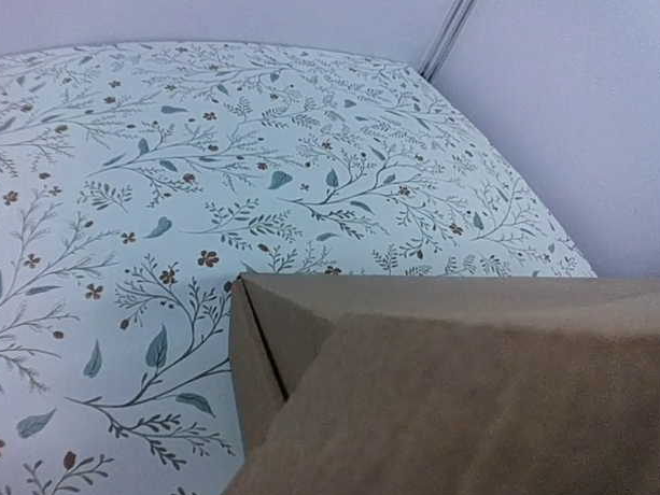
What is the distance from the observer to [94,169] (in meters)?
0.29

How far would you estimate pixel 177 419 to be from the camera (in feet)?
0.65

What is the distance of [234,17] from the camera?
51.0 centimetres

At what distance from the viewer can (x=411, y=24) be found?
66.1 cm

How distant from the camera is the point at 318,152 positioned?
16.23 inches

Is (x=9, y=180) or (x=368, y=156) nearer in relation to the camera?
(x=9, y=180)

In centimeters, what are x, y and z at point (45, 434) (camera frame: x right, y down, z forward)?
(-17.3, 11.5, 15.7)

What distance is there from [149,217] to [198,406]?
0.16m

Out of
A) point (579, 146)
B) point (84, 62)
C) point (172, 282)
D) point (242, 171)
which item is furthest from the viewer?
point (579, 146)

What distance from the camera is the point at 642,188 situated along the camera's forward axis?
43.9cm

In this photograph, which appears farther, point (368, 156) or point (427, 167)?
point (427, 167)

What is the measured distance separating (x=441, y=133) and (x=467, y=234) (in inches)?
8.95

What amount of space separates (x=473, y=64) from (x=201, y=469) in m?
0.82

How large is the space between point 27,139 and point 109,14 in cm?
26.5

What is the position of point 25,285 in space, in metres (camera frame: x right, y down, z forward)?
(-0.225, 0.029, 0.206)

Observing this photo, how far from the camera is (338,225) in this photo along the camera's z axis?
0.35m

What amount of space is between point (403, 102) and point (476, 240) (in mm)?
301

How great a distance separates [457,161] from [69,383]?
0.54 metres

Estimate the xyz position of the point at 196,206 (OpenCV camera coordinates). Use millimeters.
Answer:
(-117, -36, 307)

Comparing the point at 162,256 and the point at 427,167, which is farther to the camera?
the point at 427,167

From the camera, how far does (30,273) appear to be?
0.21 metres

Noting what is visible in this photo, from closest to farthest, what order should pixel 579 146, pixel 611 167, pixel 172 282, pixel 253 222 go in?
pixel 172 282, pixel 253 222, pixel 611 167, pixel 579 146

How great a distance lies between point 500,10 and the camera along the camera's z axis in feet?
1.92
